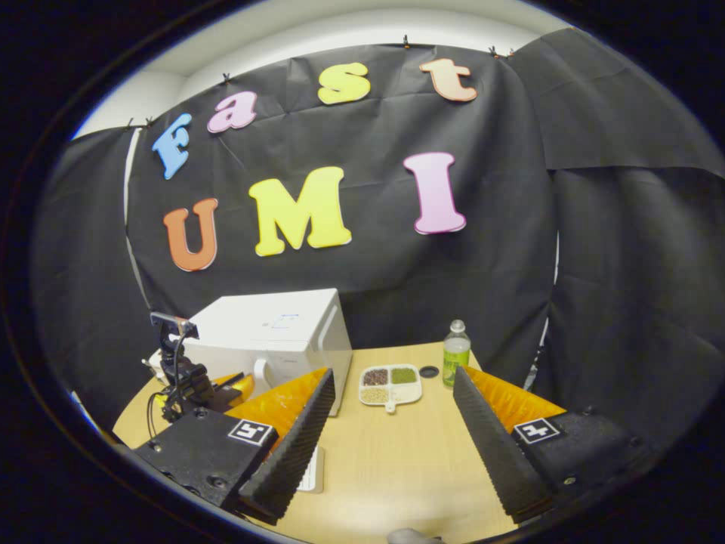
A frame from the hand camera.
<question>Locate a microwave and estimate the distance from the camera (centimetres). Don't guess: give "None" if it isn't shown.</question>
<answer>column 277, row 333, 46.1 centimetres</answer>
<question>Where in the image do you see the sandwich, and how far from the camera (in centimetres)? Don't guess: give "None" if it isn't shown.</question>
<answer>None</answer>
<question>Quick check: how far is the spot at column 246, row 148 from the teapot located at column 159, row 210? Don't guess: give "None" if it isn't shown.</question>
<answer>None</answer>
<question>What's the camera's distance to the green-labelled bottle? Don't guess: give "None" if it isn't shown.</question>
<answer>roughly 46.5 centimetres</answer>
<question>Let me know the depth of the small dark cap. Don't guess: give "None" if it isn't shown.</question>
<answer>roughly 58.7 centimetres</answer>
